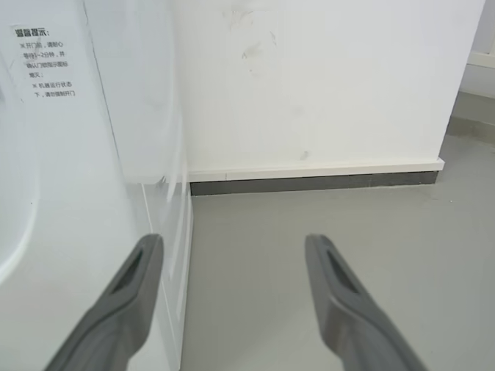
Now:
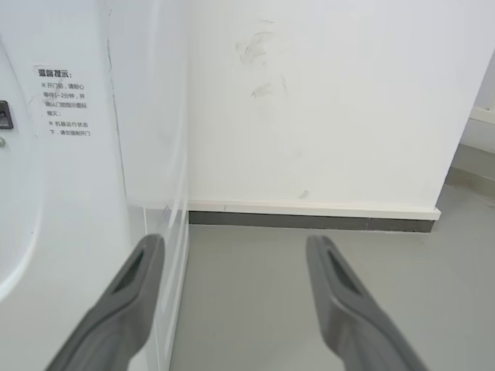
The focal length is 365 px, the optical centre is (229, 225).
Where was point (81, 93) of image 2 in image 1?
[61, 51]
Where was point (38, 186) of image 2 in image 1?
[30, 154]
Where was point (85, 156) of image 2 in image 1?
[73, 117]
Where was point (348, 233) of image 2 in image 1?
[351, 192]
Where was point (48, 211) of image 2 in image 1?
[44, 178]
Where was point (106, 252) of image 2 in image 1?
[105, 216]
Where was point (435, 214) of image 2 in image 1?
[439, 164]
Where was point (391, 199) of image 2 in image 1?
[392, 153]
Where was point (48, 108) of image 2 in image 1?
[29, 70]
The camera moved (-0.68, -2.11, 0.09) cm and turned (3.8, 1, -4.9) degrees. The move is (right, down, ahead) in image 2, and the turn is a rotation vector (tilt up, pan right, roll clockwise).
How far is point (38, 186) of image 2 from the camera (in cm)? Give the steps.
Match in image 1: (30, 154)
Lens distortion: small
With the camera's turn undone = (30, 154) rotated by (-3.8, -1, 4.9) degrees = (30, 161)
Parallax in y = 161 - 186 = -25 px
Pixels from centre = 161 - 225 = -64 px
Depth = (focal length · move down - pixels from centre · move ahead) / parallax = (365 · (-2.11) - (-64) · 0.09) / (-25) = (-770.15 - (-5.76)) / (-25) = -764.39 / (-25) = 30.6 cm
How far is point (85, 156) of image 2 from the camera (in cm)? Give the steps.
Match in image 1: (73, 117)
Lens distortion: small
With the camera's turn undone = (73, 117) rotated by (-3.8, -1, 4.9) degrees = (77, 129)
Parallax in y = 129 - 156 = -27 px
Pixels from centre = 129 - 225 = -96 px
Depth = (focal length · move down - pixels from centre · move ahead) / parallax = (365 · (-2.11) - (-96) · 0.09) / (-27) = (-770.15 - (-8.64)) / (-27) = -761.51 / (-27) = 28.2 cm
